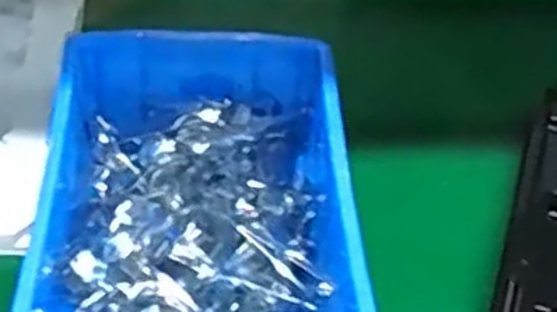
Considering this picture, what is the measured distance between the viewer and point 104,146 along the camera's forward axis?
0.442 meters

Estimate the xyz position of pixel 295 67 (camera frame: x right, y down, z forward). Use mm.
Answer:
(9, -45, 472)

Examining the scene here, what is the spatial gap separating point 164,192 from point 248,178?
0.040 meters

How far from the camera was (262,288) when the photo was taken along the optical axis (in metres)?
0.390

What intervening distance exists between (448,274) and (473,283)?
0.042ft

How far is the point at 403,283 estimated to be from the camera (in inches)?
17.46

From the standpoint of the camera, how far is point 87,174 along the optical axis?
1.437ft

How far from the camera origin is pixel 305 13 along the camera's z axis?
23.32 inches

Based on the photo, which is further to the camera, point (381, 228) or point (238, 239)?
point (381, 228)

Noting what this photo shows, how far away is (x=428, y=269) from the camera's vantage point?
45.3 cm

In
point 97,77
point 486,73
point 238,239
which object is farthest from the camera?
point 486,73

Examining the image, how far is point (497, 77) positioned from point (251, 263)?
0.245m

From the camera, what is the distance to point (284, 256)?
401 mm

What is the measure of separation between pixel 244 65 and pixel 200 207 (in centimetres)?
9.2

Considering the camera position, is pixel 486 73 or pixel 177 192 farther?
pixel 486 73

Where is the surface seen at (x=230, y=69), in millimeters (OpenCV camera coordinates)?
(-25, -44, 471)

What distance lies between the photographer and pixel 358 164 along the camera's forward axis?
49.1 cm

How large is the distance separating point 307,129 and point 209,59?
6.1cm

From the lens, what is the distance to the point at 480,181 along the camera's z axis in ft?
1.658

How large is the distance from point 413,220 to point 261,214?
10.1 cm

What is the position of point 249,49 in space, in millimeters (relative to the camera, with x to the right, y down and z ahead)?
(-15, -54, 470)

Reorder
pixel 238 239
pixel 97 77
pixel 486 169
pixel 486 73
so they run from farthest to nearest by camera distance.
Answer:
pixel 486 73, pixel 486 169, pixel 97 77, pixel 238 239

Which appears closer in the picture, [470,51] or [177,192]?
[177,192]
